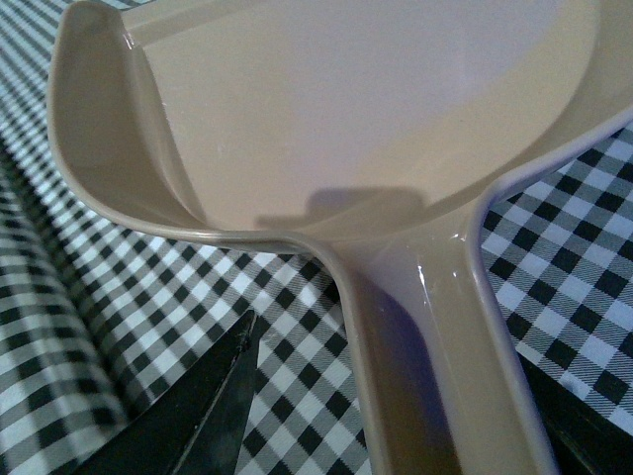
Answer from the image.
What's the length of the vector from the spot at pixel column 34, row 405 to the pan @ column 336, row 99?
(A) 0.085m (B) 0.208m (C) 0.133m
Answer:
(B)
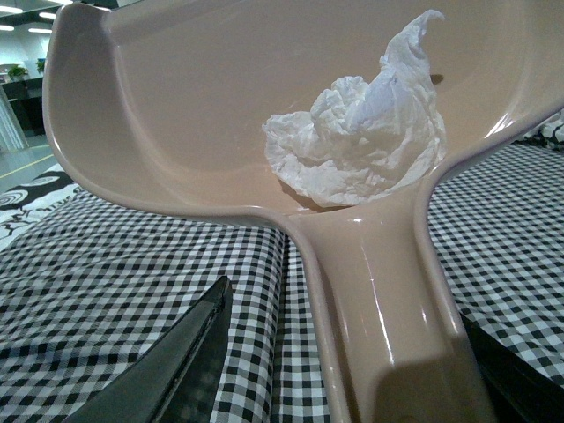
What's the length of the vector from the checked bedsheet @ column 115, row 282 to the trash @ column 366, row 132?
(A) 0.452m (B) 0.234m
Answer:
(A)
